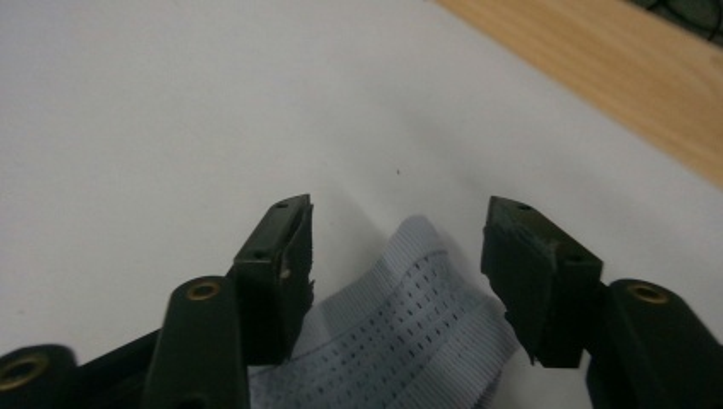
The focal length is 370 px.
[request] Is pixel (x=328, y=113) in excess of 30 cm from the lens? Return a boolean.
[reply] false
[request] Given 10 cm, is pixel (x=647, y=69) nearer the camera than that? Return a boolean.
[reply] false
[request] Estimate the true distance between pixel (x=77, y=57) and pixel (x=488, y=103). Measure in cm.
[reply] 21.3 cm
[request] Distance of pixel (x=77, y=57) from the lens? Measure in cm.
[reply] 19.7 cm
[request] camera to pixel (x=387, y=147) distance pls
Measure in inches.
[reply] 6.1 in
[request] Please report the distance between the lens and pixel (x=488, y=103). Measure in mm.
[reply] 162 mm
